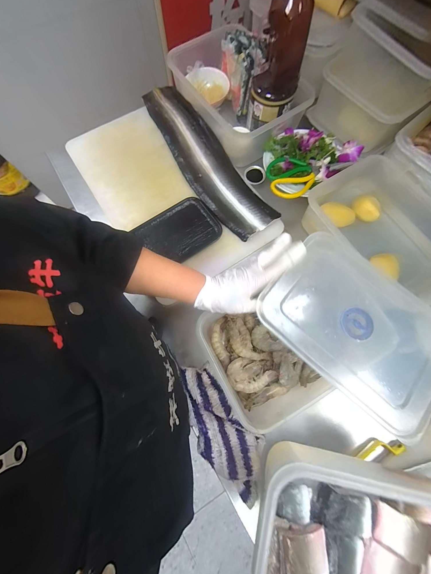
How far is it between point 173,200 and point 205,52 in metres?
0.440

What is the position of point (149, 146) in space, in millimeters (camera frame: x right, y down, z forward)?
(-174, -374, 594)

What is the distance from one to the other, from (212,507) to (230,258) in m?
1.200

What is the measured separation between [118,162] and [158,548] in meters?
0.701

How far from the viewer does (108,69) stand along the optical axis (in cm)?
108.4

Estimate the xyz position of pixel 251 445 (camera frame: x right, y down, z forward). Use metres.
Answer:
(0.067, 0.293, 0.441)

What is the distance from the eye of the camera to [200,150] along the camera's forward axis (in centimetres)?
58.8

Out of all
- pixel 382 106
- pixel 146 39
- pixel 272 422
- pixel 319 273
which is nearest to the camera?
pixel 272 422

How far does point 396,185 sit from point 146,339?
1.972ft

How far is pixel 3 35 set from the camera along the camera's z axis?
89.3 cm

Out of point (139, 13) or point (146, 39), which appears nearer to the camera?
point (139, 13)

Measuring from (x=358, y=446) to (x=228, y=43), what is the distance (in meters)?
0.930

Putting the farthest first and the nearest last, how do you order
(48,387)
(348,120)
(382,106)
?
(348,120) > (382,106) > (48,387)

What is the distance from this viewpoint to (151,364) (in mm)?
261

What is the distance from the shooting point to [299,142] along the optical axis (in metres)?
0.523

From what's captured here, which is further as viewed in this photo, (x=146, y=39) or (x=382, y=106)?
(x=146, y=39)

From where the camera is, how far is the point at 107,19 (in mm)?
854

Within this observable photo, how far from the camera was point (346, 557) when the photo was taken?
0.304 metres

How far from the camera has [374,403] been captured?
359 mm

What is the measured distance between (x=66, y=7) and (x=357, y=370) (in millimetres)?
1496

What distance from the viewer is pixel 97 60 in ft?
3.404

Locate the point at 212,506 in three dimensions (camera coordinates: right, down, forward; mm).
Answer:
(-12, 985, 1085)
